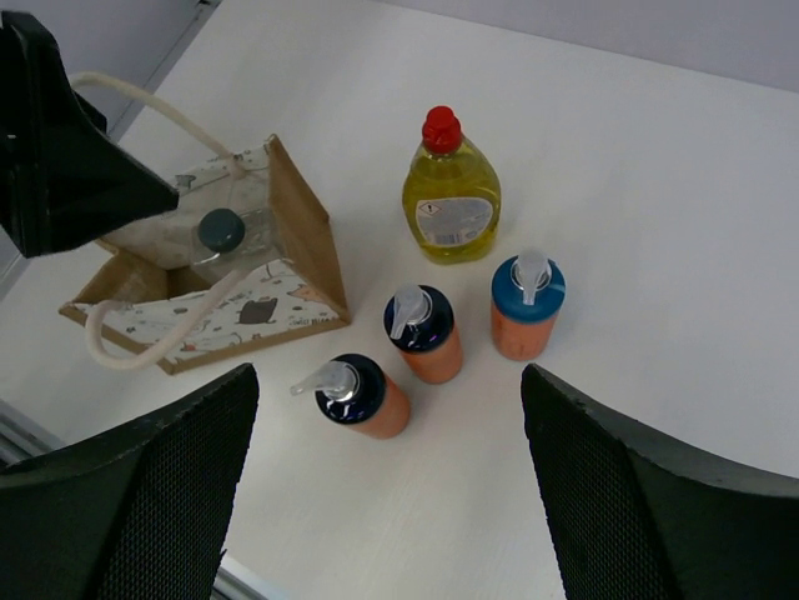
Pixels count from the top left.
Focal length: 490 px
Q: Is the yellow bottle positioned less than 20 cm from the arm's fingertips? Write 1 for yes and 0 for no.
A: 0
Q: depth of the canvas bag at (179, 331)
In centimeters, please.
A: About 32.2 cm
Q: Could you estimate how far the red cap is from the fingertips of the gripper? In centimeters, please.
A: About 25.9 cm
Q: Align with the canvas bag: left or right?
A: Left
